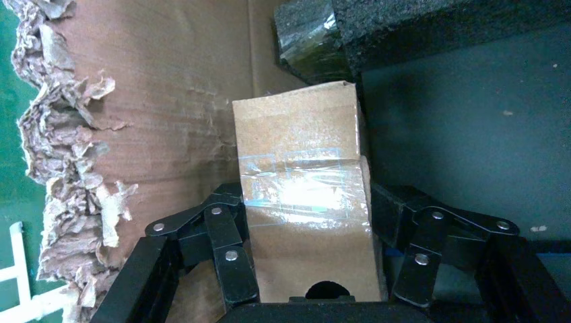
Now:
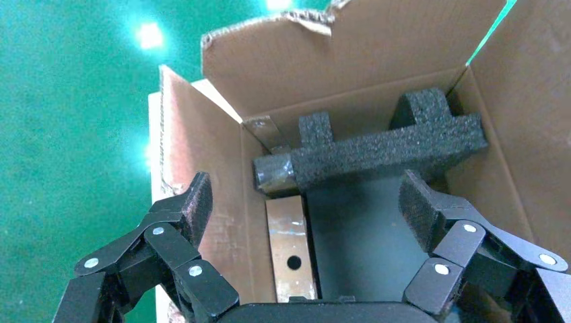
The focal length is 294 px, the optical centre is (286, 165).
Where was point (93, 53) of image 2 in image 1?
out of view
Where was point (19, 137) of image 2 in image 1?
out of view
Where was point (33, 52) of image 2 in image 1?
out of view
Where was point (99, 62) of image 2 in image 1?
out of view
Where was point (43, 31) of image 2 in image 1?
out of view
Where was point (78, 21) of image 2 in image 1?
out of view
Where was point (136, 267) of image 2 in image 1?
on the gripper
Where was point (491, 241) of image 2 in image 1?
on the gripper
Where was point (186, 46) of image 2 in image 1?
out of view
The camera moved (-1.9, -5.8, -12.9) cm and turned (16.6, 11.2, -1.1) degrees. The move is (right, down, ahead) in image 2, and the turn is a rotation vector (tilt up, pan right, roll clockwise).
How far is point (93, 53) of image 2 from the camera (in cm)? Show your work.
Match in image 1: out of view, so can't triangulate
Depth ≈ 47.9 cm
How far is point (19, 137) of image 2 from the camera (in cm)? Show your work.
Match in image 1: out of view, so can't triangulate
Depth ≈ 48.5 cm
